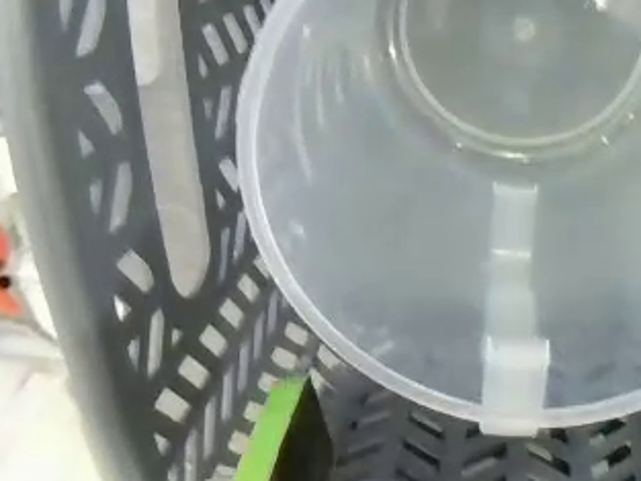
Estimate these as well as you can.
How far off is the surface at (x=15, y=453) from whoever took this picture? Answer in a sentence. The surface at (x=15, y=453) has a depth from the camera of 1372 mm.
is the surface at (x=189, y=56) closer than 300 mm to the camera Yes.
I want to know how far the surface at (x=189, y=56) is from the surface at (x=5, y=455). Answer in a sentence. The straight-line distance between the surface at (x=189, y=56) and the surface at (x=5, y=455) is 1428 mm.
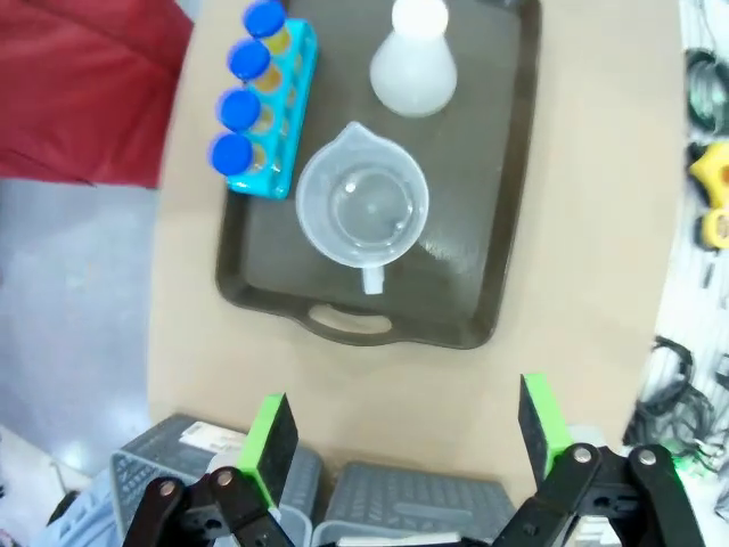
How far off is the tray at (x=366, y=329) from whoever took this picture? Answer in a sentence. The tray at (x=366, y=329) has a depth from the camera of 425 mm.
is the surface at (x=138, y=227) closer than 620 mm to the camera No.
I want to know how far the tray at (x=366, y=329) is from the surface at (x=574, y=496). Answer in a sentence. The straight-line distance between the tray at (x=366, y=329) and the surface at (x=574, y=496) is 354 mm.
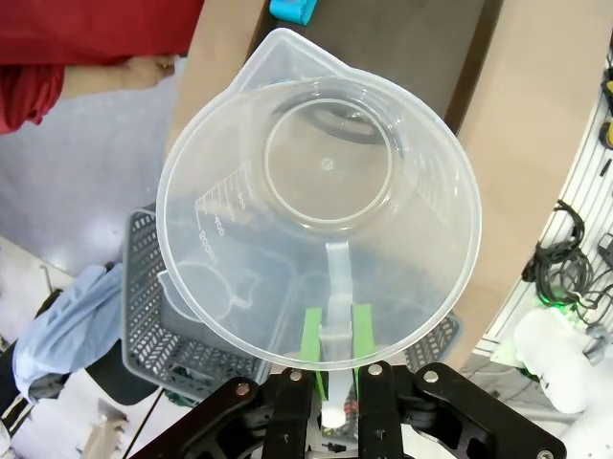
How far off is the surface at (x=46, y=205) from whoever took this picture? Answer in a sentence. The surface at (x=46, y=205) has a depth from the camera of 1621 mm.
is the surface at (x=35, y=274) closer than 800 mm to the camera No.
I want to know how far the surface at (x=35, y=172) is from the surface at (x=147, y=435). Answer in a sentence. The straight-line distance between the surface at (x=35, y=172) and the surface at (x=147, y=435) is 2149 mm.
